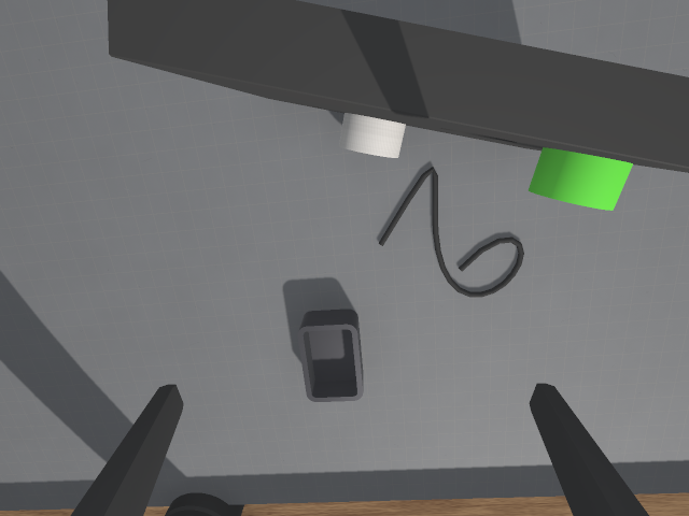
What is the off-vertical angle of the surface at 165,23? ~90°
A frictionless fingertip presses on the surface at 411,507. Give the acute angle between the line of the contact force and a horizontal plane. ~0°
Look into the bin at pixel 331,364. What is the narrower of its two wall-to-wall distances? ~45 millimeters
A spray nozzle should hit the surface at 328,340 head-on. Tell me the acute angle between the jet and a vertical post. ~0°
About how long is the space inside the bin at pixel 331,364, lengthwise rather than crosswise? ~74 millimeters
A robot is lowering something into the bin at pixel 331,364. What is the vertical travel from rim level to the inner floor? ~25 millimeters
